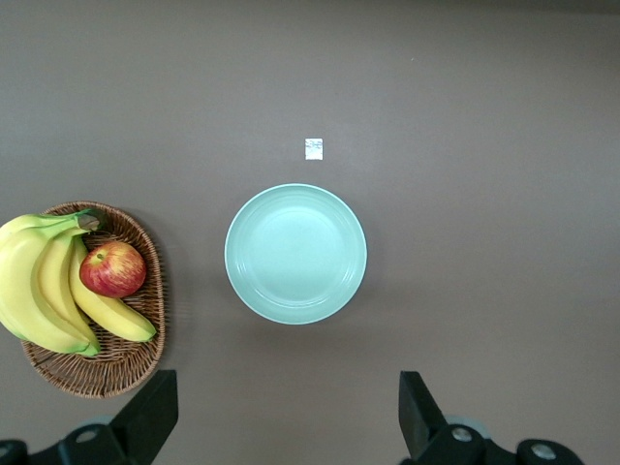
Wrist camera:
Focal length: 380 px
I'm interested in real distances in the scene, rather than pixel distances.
| line length point <492, 306> to point <235, 174> | 42 cm |
| straight-line distance point <363, 373> to point <201, 440> | 27 cm |
| point <235, 174> depth estimate | 54 cm |
| point <520, 376> distance from lens | 56 cm |
| point <33, 113> distance to camera | 54 cm |
| d(point <33, 113>, point <386, 87>) | 51 cm |
| point <492, 306> depth (from camera) | 55 cm |
